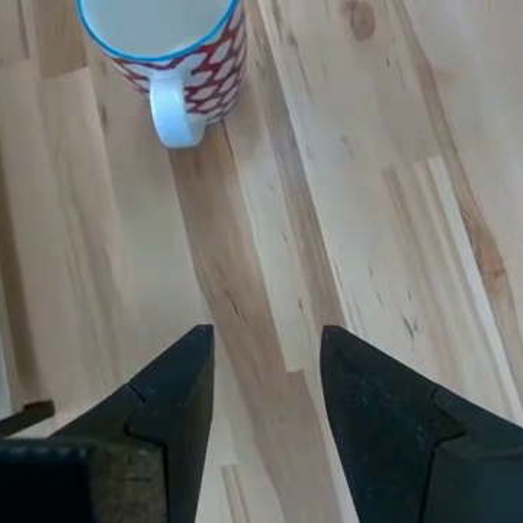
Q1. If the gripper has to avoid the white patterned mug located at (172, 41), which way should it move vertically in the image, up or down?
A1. Down

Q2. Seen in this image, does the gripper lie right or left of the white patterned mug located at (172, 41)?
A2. Right

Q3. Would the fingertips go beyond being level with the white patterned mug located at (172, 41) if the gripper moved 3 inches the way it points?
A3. No

